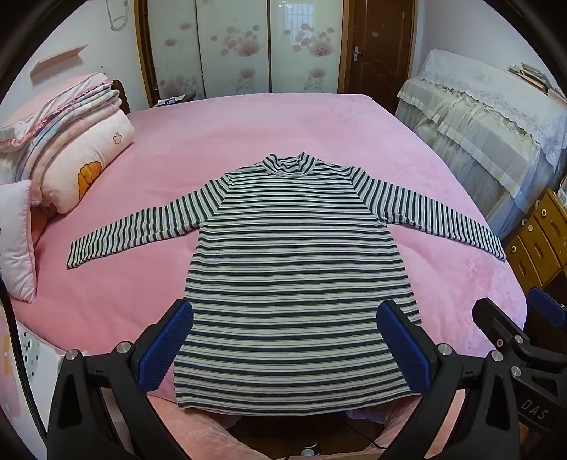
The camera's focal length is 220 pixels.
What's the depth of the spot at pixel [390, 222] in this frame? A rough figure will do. 0.46 meters
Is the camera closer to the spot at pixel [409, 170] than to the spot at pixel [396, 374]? no
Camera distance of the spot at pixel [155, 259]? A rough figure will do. 0.40 meters
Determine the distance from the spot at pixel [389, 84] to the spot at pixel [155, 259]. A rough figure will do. 3.11 meters
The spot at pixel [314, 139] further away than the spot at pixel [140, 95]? no
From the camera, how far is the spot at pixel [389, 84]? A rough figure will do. 2.04 meters
